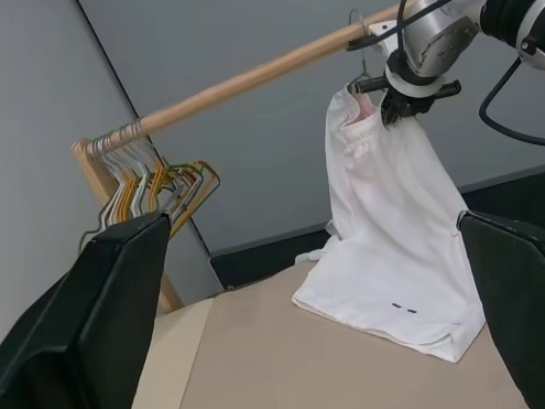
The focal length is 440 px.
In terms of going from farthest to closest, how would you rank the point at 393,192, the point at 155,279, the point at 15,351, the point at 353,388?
1. the point at 393,192
2. the point at 353,388
3. the point at 155,279
4. the point at 15,351

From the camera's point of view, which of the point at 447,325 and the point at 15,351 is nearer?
the point at 15,351

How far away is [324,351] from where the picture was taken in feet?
1.632

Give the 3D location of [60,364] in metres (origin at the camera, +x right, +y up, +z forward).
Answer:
(-0.031, -0.023, 0.062)

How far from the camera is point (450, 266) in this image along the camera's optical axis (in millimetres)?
531

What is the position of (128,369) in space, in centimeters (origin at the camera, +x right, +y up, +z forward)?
(-2.5, -2.9, 7.5)

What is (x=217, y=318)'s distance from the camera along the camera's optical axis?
66.6 cm

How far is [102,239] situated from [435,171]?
54.1 cm

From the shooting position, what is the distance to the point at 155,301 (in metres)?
0.090

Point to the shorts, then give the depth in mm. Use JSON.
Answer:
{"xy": [389, 236], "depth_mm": 606}

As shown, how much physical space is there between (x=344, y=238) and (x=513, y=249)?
58.5 cm

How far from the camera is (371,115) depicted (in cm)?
58.1

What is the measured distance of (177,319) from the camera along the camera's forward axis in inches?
28.15

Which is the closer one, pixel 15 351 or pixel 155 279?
pixel 15 351

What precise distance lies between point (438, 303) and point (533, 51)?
0.281 metres

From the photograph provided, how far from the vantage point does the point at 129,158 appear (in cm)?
69.4

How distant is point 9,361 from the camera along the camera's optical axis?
0.198ft

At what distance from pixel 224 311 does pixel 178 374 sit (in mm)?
128
